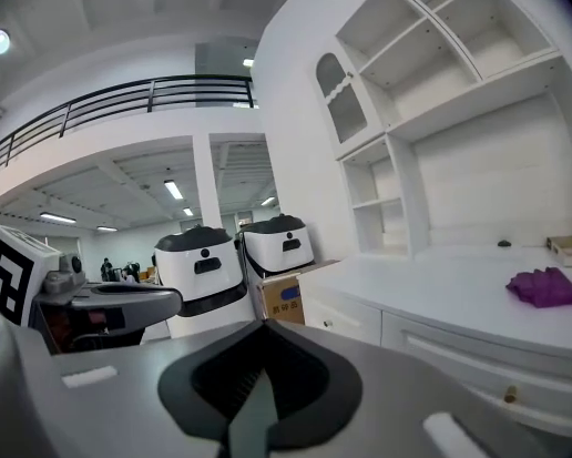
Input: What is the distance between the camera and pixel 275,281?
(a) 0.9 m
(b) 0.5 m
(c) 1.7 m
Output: (a) 0.9 m
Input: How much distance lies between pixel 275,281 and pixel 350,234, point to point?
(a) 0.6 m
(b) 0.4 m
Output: (a) 0.6 m
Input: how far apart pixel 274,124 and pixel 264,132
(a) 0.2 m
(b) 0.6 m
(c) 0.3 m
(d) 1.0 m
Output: (c) 0.3 m
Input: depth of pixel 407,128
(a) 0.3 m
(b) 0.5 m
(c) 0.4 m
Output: (b) 0.5 m
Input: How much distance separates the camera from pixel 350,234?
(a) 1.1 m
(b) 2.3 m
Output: (a) 1.1 m
